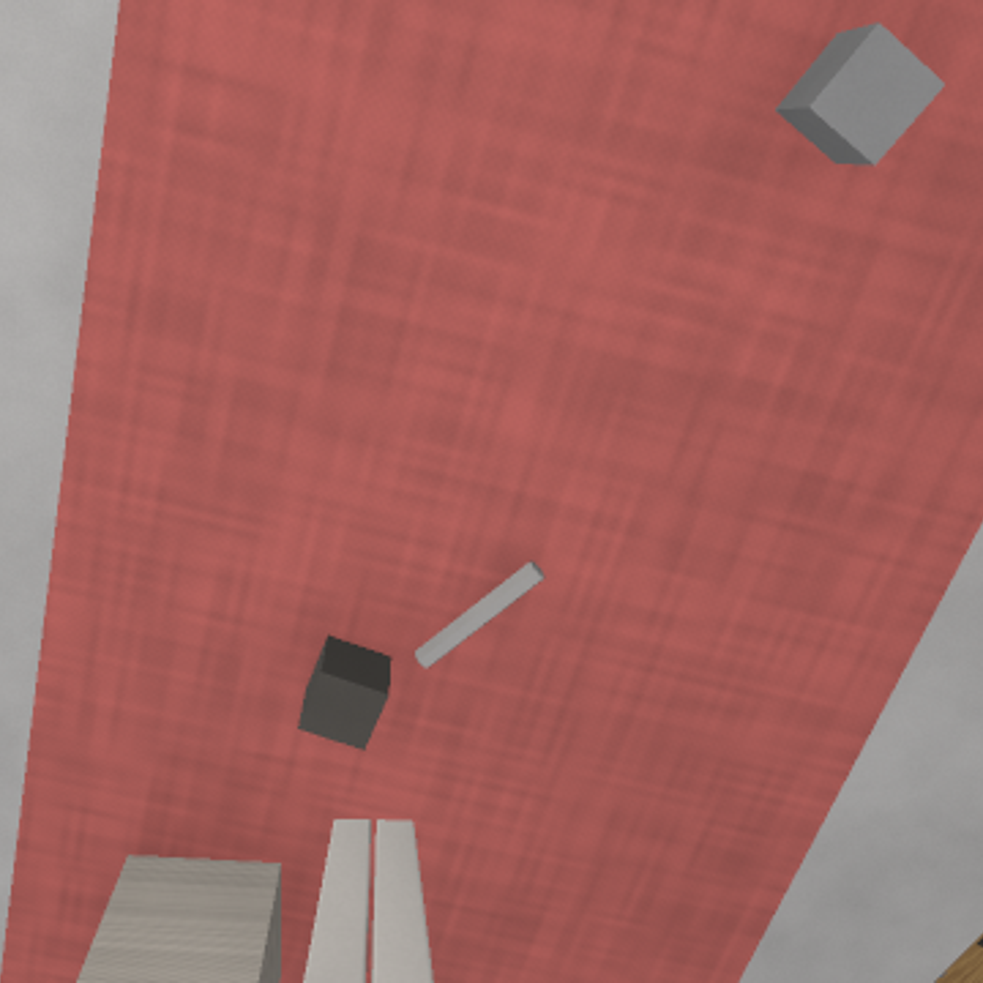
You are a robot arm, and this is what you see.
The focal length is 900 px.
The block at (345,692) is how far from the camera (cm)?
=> 26.8 cm
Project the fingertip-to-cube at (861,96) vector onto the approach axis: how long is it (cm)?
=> 10.8 cm
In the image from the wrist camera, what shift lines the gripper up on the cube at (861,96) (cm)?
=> 11.1 cm right; 12.3 cm up
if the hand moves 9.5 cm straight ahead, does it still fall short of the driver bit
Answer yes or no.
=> Yes
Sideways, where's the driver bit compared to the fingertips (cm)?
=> 2.9 cm right
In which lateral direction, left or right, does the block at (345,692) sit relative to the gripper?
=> Left
